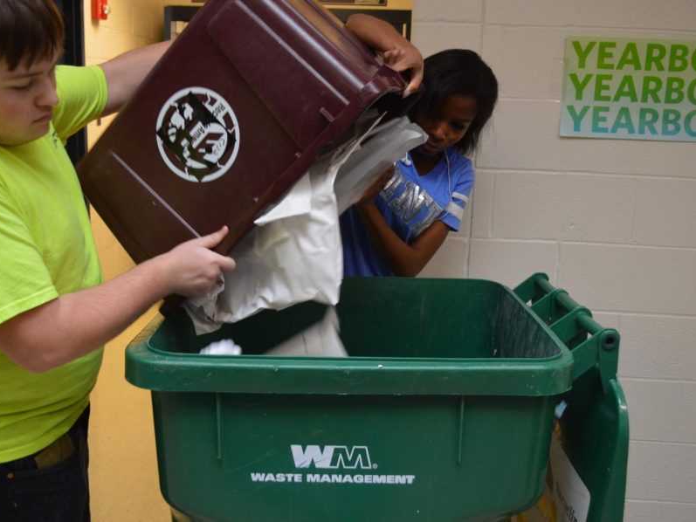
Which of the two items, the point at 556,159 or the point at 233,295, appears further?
the point at 556,159

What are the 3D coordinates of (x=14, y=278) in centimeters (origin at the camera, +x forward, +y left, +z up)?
(89, 41, -2)

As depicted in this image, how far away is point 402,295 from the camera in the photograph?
59.7 inches

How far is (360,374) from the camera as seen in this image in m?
0.99

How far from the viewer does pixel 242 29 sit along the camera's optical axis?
3.48 ft

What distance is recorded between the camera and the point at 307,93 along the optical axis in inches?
40.3

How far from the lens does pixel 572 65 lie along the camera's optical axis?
1792 millimetres

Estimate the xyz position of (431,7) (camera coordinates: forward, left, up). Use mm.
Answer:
(1778, -203, 616)

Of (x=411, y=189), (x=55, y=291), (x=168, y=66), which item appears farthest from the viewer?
(x=411, y=189)

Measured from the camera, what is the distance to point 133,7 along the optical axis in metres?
5.00

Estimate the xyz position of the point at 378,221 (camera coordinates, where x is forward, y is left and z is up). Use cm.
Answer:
(155, -6, 8)

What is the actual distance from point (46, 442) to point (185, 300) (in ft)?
1.00

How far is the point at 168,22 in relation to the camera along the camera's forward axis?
5.19 meters

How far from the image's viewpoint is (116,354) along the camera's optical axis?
12.8 feet

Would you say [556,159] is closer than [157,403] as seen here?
No

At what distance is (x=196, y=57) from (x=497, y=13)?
945 mm

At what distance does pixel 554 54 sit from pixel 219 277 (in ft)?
3.71

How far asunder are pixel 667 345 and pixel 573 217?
432 mm

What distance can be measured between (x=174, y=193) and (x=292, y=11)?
1.08ft

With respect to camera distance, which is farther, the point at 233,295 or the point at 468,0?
the point at 468,0

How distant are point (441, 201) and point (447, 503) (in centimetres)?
76

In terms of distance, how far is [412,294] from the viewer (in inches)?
59.7

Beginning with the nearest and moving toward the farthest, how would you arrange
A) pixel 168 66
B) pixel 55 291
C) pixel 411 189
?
1. pixel 55 291
2. pixel 168 66
3. pixel 411 189
